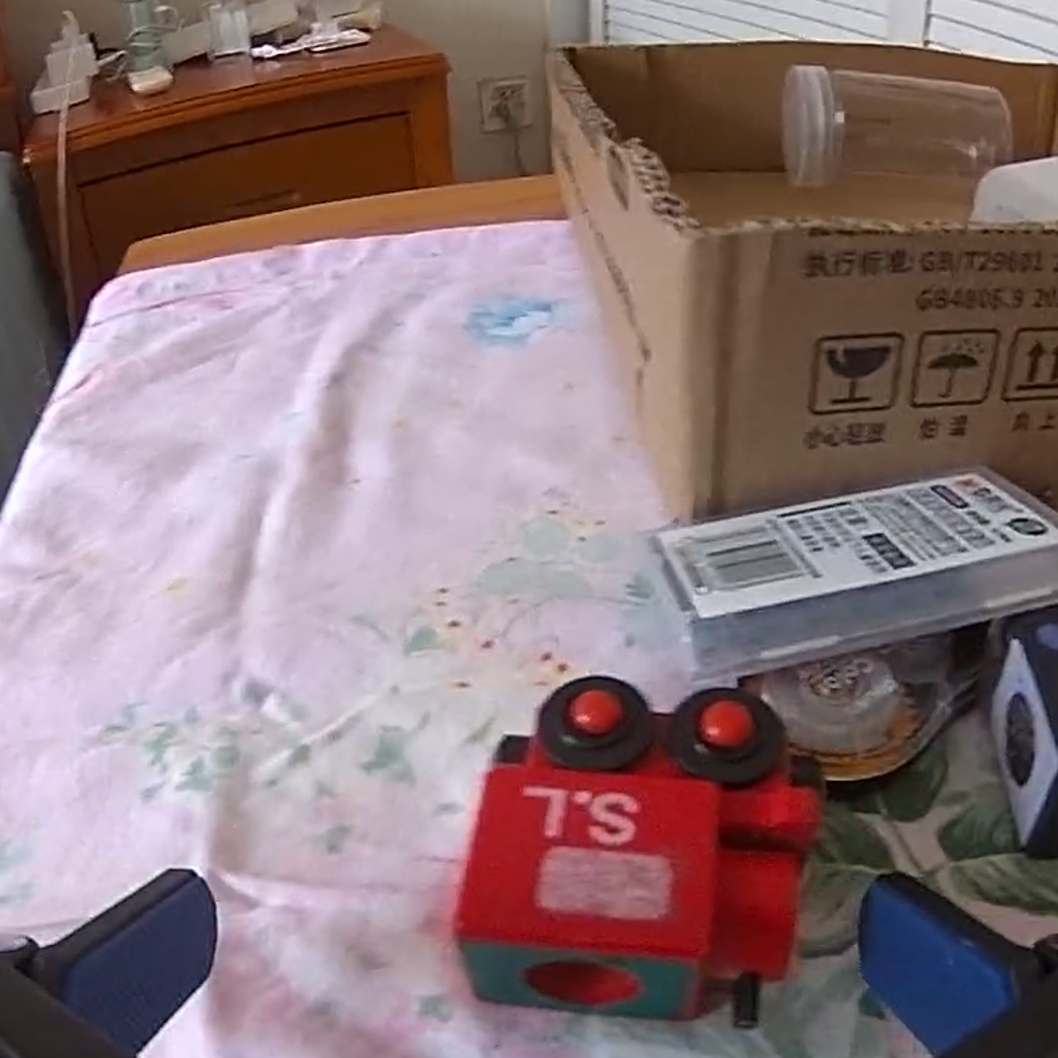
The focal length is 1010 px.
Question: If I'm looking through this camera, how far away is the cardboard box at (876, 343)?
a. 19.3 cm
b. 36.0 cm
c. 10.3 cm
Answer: a. 19.3 cm

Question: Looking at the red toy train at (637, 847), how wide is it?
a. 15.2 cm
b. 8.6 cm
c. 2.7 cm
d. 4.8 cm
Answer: d. 4.8 cm

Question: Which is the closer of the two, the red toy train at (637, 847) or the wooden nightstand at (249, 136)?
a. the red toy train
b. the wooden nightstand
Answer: a. the red toy train

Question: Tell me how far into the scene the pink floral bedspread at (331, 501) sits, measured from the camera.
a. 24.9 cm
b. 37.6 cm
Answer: a. 24.9 cm

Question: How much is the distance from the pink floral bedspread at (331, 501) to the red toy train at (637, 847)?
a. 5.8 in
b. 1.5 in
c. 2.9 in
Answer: a. 5.8 in

